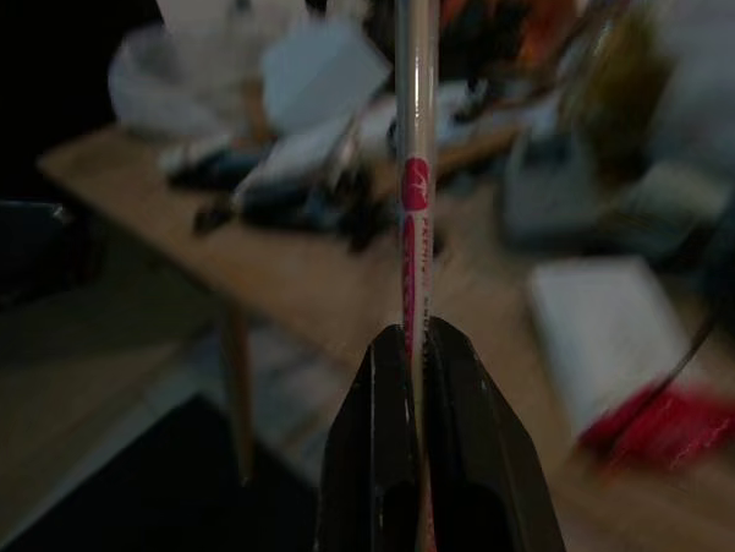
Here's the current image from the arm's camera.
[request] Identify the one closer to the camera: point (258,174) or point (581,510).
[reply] point (581,510)
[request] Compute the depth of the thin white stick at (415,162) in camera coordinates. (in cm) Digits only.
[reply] 9.9
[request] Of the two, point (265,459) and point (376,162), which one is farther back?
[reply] point (265,459)
